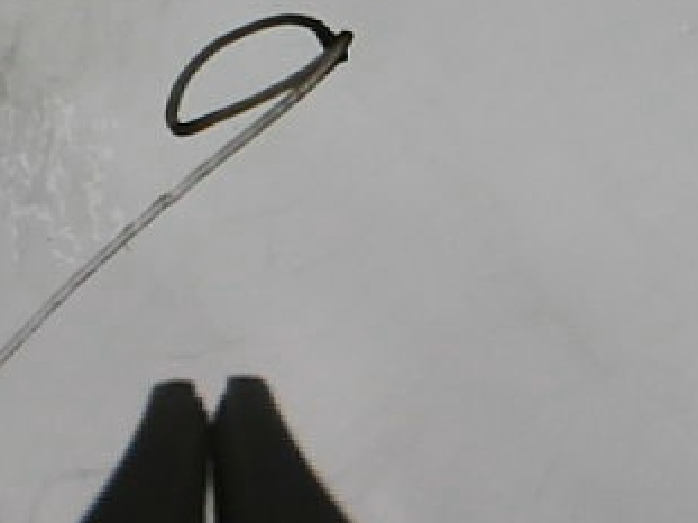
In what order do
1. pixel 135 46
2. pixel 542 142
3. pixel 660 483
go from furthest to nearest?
pixel 135 46 → pixel 542 142 → pixel 660 483

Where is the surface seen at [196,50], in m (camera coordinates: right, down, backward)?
(-0.041, -0.057, -0.293)

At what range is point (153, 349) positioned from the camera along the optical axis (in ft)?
0.898

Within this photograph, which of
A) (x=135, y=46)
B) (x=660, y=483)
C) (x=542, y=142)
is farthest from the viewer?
(x=135, y=46)

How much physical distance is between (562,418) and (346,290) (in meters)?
0.056

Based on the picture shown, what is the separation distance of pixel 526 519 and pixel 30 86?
172 mm

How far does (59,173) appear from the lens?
29.0 cm

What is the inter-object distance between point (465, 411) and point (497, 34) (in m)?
0.093

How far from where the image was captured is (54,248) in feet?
0.936

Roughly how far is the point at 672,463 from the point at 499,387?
37 mm

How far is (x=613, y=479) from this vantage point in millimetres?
246

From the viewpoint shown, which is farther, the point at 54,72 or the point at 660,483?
the point at 54,72

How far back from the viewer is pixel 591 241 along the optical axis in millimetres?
259

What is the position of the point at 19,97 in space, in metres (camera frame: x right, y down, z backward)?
(-0.093, -0.046, -0.299)

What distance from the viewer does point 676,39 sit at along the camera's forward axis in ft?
0.876

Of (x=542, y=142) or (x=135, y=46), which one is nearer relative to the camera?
(x=542, y=142)

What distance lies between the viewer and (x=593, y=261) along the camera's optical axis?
0.257m

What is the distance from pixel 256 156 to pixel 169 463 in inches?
7.60

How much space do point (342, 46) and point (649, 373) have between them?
10.8cm

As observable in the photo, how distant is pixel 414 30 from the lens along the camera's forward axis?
0.281 meters

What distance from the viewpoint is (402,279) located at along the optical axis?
10.45 inches

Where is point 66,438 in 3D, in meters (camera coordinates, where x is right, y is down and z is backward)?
(-0.070, 0.044, -0.272)

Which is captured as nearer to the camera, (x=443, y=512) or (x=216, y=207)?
(x=443, y=512)
